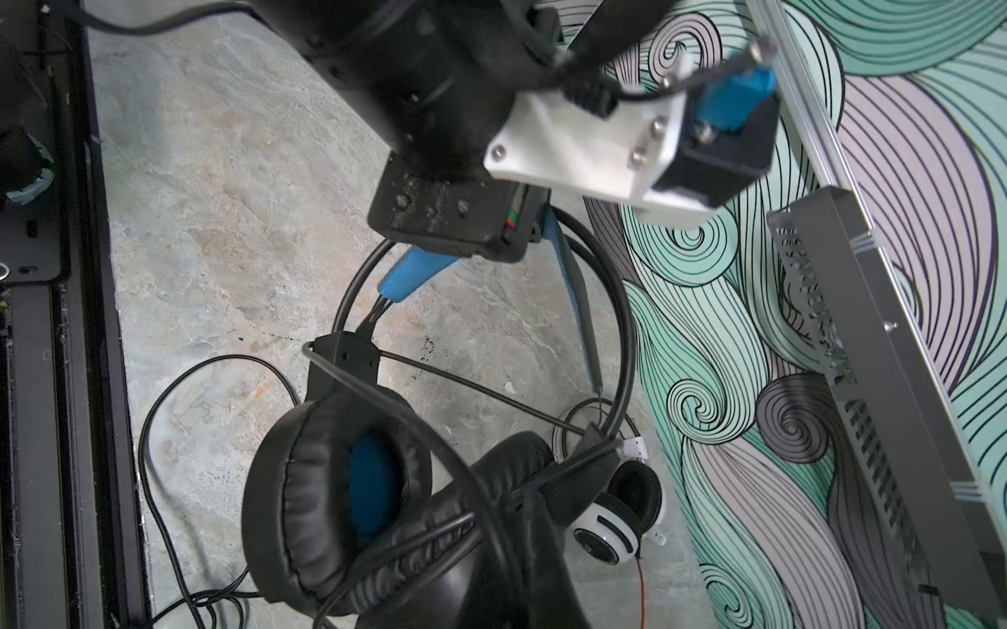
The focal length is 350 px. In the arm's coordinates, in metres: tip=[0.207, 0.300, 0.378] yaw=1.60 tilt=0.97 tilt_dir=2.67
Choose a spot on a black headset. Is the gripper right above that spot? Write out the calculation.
Black headset: pixel (351, 535)
Going straight down, the gripper lands at: (385, 479)
Gap right in the image ≈ -0.020 m
Gap up in the image ≈ -0.017 m
Image right, in the arm's axes = (cos(yaw), sin(yaw)) = (cos(1.60), sin(1.60)) = (-0.029, 1.000)
Image up, in the arm's axes = (-sin(yaw), cos(yaw)) = (-1.000, -0.029)
Move = gap right × image right + gap up × image up = -0.020 × (-0.029, 1.000) + (-0.017) × (-1.000, -0.029) = (0.018, -0.020) m
New position = tip + move = (0.207, 0.300) + (0.018, -0.020) = (0.225, 0.280) m
Length of the move = √(0.018² + (-0.020)²) = 0.027 m
Lined up (within 0.02 m)? 0.027 ≥ 0.02, so no
